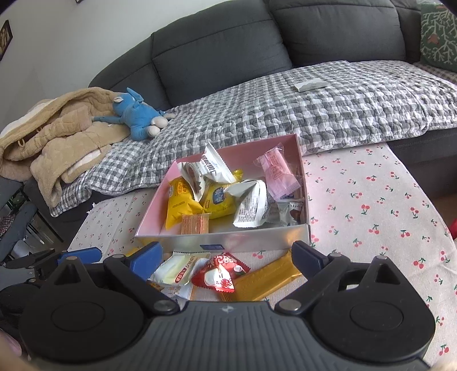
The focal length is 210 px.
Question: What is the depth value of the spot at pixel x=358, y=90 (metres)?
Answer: 0.352

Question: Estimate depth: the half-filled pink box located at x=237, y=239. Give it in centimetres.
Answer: 25.0

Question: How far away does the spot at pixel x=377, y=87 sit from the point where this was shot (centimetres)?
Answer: 33.6

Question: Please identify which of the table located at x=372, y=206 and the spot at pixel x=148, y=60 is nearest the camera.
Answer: table located at x=372, y=206

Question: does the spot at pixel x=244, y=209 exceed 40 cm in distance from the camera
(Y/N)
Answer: N

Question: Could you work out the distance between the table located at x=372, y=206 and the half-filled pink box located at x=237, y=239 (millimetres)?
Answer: 189

